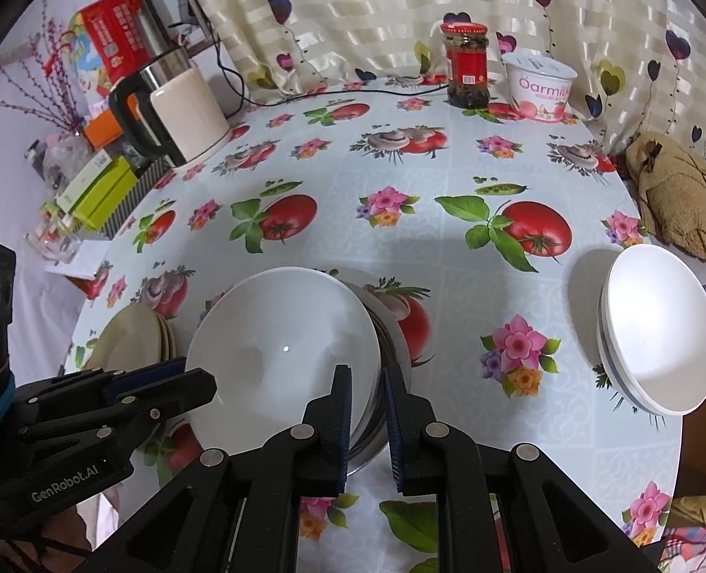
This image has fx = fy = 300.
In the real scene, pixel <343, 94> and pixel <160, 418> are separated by 57.3 cm, point to point.
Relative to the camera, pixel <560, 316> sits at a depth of 17.3 cm.
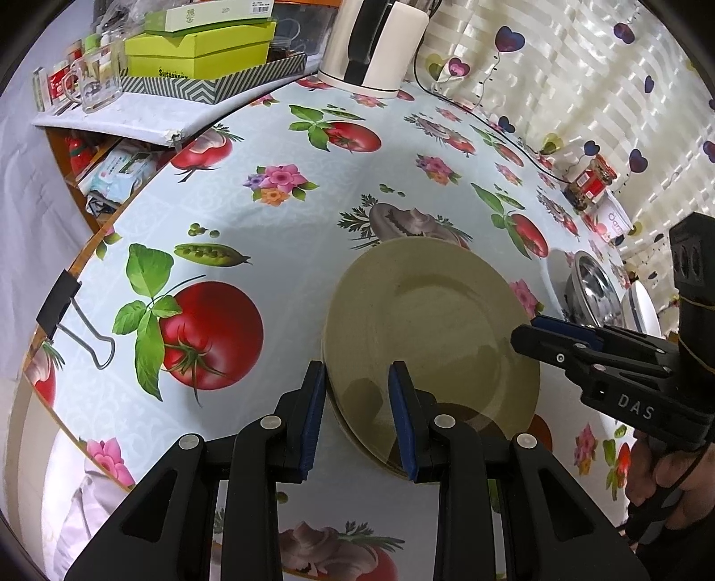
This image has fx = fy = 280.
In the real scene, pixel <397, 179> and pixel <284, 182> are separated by 11.0 cm, point to point.
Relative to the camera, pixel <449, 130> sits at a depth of 36.5 cm.
